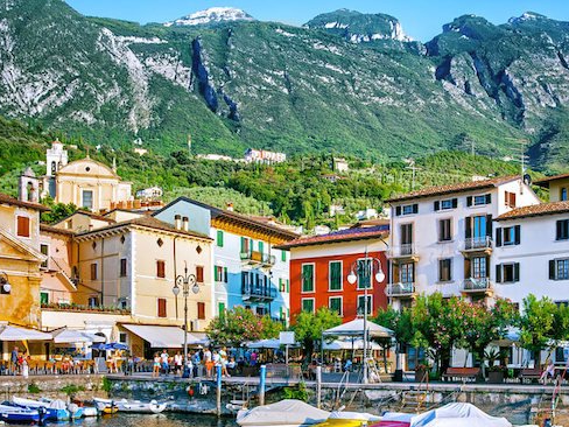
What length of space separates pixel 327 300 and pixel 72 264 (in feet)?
68.5

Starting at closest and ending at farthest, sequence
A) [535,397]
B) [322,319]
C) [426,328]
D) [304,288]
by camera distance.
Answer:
[535,397] < [426,328] < [322,319] < [304,288]

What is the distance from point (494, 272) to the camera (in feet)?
212

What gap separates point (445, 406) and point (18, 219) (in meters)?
37.0

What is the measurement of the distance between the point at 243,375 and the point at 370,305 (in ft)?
42.9

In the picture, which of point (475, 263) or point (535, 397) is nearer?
point (535, 397)

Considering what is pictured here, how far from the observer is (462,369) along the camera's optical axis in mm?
54812

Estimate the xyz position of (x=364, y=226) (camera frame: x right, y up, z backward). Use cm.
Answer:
(621, -105, -7904)

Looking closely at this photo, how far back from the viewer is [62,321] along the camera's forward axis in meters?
69.9

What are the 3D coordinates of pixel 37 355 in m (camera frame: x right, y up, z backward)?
(-15.75, -9.07, -66.51)

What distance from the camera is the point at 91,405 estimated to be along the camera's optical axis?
5769cm

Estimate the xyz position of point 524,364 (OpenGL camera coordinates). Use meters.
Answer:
(14.16, -8.94, -59.71)

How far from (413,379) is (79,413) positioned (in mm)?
17711

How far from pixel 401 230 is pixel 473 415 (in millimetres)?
30387

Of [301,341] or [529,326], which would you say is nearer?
[529,326]

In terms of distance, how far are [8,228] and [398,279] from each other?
1028 inches

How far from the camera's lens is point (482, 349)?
53.8 m

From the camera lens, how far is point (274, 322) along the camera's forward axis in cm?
7217

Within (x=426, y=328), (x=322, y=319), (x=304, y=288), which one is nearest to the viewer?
(x=426, y=328)

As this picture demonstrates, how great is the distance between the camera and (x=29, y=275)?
67864mm

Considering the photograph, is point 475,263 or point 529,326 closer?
point 529,326

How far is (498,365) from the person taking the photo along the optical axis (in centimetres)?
5603

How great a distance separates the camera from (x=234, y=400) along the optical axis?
55.2 m
